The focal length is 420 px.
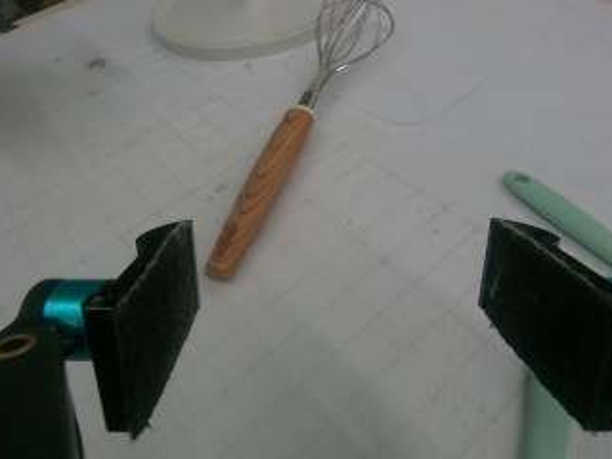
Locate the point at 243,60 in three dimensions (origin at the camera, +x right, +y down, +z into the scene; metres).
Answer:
(-0.053, -0.145, 0.354)

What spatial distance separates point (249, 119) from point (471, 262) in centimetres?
18.1

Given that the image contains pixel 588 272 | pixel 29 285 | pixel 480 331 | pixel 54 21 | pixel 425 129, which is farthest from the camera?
pixel 54 21

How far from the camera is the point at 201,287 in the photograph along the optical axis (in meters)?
0.21

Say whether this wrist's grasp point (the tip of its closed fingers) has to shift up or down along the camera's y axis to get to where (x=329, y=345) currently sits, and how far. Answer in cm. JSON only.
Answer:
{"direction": "down", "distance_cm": 4.4}

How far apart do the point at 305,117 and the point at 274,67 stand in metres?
0.11

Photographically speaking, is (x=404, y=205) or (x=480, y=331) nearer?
(x=480, y=331)

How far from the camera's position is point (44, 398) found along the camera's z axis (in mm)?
50

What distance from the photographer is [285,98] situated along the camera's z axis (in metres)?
0.31

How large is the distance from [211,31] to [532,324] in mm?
375

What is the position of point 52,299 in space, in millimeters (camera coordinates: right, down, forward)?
(-45, 12, 73)

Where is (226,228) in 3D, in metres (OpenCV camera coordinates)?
(-0.041, -0.001, 0.214)

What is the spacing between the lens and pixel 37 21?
1.571 feet

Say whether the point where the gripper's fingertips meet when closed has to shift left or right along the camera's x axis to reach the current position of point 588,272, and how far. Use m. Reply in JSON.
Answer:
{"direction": "right", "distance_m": 0.044}

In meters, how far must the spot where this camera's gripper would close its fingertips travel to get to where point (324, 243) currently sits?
0.10

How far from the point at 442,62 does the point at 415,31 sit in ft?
0.17

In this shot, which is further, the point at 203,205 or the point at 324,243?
the point at 203,205

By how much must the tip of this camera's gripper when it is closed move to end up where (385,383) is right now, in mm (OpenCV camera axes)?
(26, 56, 56)

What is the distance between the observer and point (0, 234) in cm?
25.4

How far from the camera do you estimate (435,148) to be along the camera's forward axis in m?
0.25

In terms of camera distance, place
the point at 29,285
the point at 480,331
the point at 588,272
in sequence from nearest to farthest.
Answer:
the point at 588,272
the point at 480,331
the point at 29,285

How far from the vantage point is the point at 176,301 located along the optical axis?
0.290 feet

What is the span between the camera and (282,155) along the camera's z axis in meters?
0.24

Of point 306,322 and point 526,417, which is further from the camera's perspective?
point 306,322

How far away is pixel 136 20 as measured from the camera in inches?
17.39

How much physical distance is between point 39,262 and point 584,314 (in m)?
0.26

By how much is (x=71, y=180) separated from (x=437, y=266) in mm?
242
